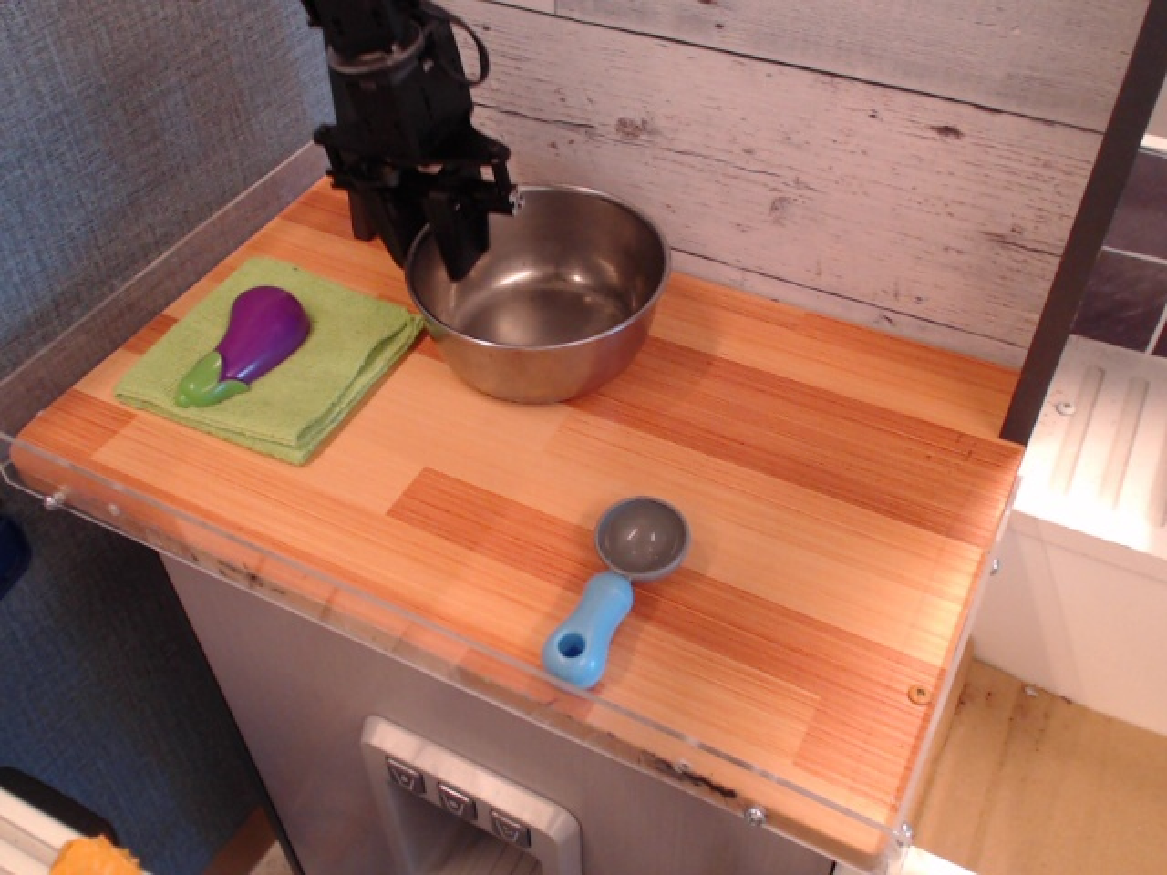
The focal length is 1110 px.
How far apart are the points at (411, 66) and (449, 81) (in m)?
0.027
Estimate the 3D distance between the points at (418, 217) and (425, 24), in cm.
9.6
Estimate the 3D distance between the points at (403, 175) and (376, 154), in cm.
2.0
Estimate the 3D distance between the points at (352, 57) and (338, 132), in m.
0.058
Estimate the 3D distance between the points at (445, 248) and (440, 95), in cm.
6.6
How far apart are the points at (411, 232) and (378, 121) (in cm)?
6.9
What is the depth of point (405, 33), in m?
0.445
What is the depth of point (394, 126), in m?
0.458
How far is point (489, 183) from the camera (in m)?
0.475
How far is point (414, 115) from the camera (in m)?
0.458
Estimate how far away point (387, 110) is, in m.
0.454
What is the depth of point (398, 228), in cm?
51.2
